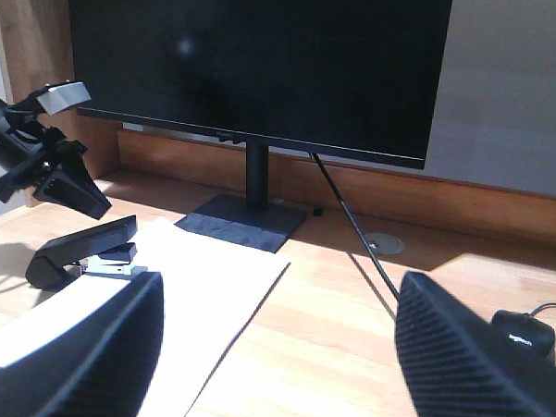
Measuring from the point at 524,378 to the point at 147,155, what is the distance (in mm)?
897

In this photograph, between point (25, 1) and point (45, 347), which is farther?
point (25, 1)

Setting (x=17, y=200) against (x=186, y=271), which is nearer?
(x=186, y=271)

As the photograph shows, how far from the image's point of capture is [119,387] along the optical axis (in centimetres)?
9.0

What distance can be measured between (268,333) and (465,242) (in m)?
0.362

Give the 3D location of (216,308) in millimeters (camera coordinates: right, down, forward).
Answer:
(-70, 113, 527)

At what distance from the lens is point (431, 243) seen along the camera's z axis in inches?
27.26

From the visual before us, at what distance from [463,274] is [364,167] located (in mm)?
235

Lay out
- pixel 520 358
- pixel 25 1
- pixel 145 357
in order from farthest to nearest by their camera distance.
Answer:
pixel 25 1 → pixel 145 357 → pixel 520 358

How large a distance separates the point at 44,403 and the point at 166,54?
2.052 feet

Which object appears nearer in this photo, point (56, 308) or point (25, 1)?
point (56, 308)

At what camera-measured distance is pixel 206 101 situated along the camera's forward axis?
24.67 inches

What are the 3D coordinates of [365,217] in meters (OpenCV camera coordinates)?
(0.147, 0.015, 0.770)

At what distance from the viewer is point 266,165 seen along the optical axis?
0.743 m

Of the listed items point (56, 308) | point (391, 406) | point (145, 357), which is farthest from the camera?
point (56, 308)

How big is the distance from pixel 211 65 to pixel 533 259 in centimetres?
52.5

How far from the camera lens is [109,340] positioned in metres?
0.085

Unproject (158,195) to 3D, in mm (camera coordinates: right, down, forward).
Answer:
(-215, -24, 831)

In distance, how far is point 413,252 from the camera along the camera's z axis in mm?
669

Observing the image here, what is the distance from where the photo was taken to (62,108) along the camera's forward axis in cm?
47.5

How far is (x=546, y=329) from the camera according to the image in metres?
0.470

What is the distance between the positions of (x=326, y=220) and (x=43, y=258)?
0.412 meters

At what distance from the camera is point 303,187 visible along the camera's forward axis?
2.627 ft
